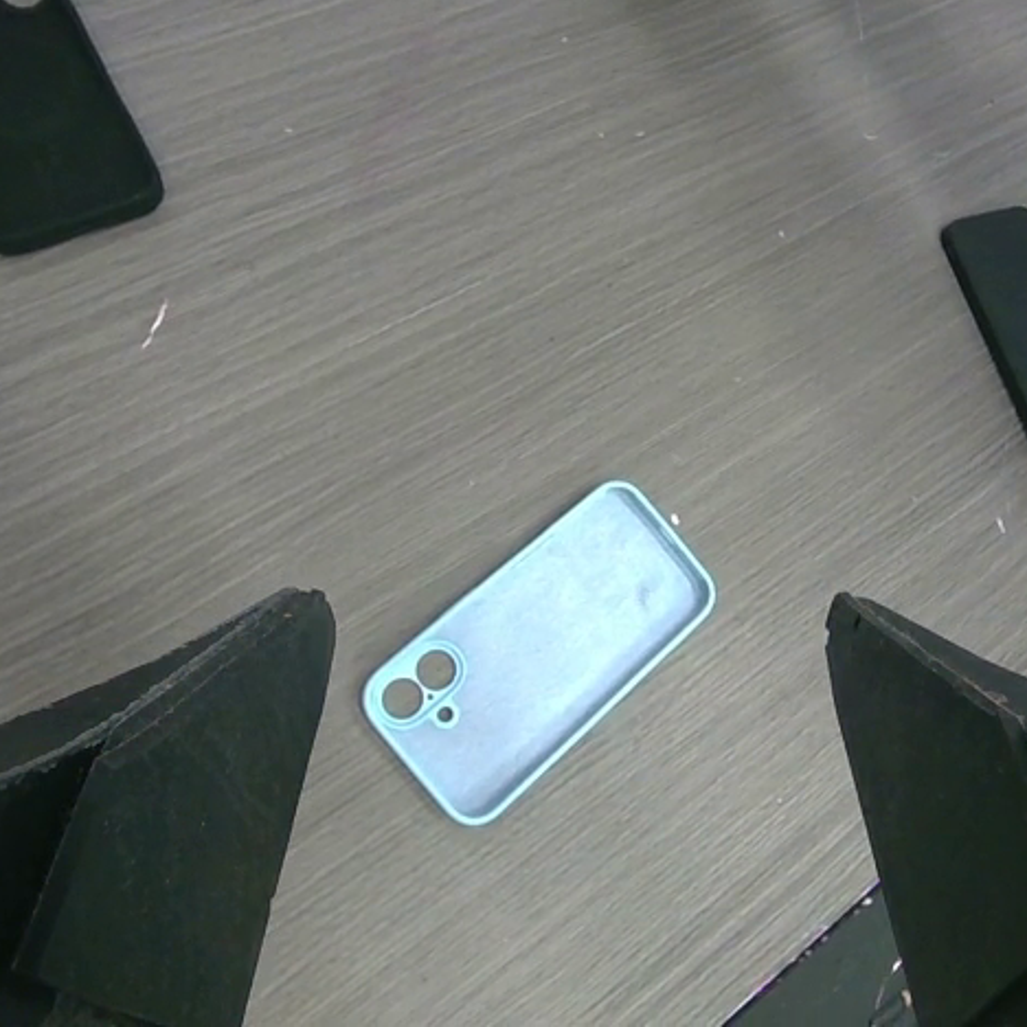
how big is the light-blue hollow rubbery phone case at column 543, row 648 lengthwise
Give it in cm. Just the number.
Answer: 15.2
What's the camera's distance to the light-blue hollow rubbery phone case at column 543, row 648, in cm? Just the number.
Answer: 36.9
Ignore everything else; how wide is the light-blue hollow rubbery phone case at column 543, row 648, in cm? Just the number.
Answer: 7.7
